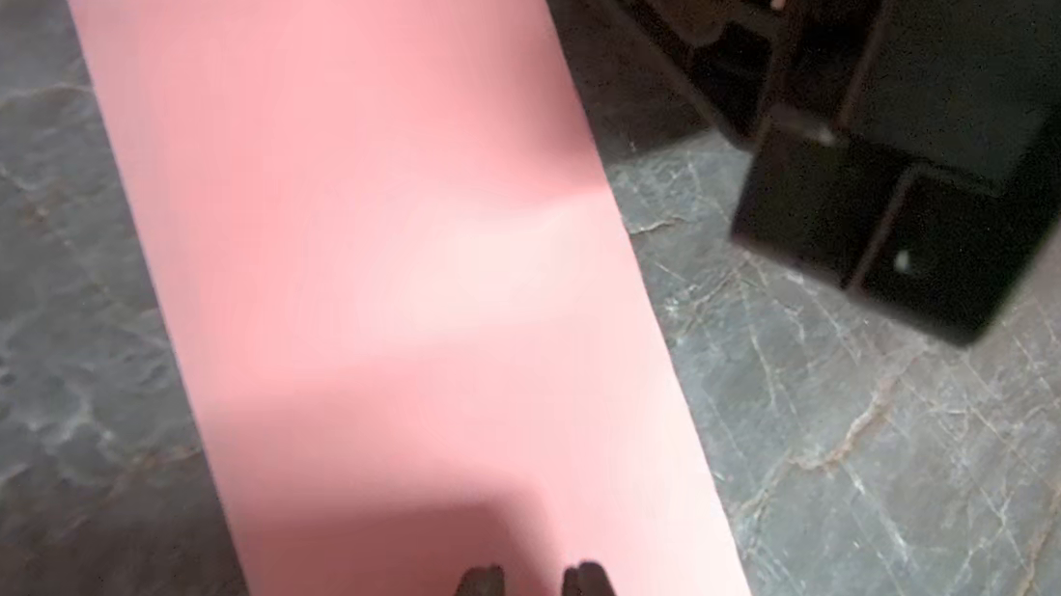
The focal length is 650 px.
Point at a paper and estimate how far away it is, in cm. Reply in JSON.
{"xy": [434, 392], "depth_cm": 10.3}
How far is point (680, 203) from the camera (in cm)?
13.0
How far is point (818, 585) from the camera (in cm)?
12.4
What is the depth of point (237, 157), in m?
0.099
